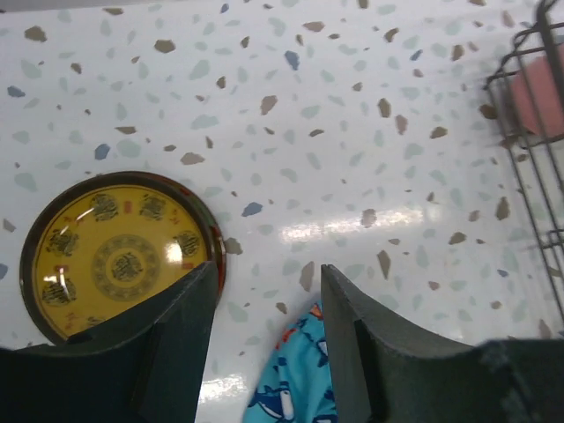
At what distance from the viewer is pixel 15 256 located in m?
0.292

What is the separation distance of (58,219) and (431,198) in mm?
337

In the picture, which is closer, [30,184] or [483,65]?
[30,184]

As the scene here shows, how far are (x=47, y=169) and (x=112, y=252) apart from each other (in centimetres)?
9.9

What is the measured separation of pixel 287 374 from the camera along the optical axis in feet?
0.888

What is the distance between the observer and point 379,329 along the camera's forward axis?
0.079 metres

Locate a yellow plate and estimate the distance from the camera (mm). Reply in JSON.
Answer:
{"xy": [115, 256], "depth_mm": 289}

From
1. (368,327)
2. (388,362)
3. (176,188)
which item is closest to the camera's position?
(388,362)

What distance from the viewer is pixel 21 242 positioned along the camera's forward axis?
293mm

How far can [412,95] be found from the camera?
34.8 centimetres

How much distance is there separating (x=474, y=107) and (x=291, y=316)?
28.3 centimetres

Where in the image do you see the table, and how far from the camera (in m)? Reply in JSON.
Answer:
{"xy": [352, 107], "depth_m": 0.340}

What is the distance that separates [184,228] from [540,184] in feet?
1.156

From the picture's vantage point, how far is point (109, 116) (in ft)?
1.031

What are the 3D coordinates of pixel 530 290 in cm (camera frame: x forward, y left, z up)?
(33.6, -24.1, -7.5)

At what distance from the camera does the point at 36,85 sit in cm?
31.1

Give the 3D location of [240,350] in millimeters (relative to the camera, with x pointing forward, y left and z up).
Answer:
(301, 42, -120)

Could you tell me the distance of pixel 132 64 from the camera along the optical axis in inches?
12.70

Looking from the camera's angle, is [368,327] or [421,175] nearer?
[368,327]
